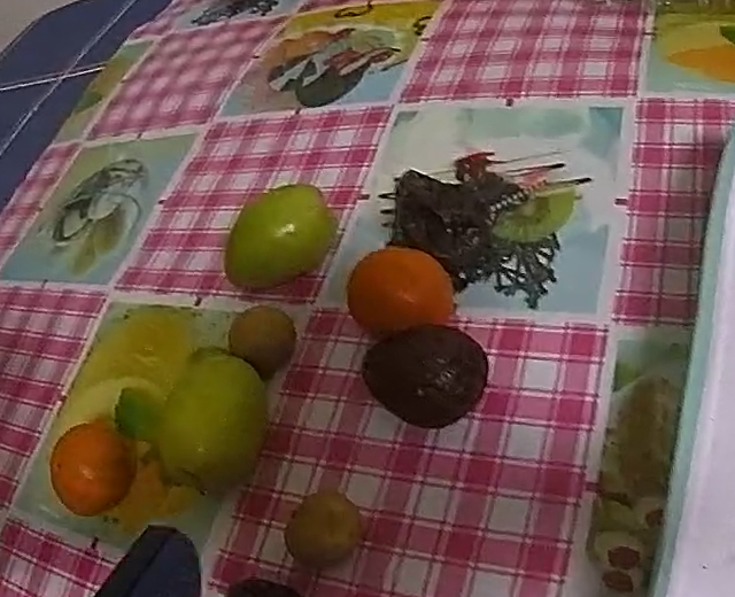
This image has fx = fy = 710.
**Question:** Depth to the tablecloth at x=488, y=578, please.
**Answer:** Roughly 20.1 cm.

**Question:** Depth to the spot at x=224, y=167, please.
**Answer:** Roughly 37.9 cm.

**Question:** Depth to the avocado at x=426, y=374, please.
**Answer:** Roughly 22.0 cm.

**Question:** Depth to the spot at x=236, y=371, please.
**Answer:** Roughly 24.8 cm.

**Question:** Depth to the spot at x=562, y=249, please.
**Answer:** Roughly 26.8 cm.

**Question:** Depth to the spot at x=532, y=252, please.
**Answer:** Roughly 27.3 cm.

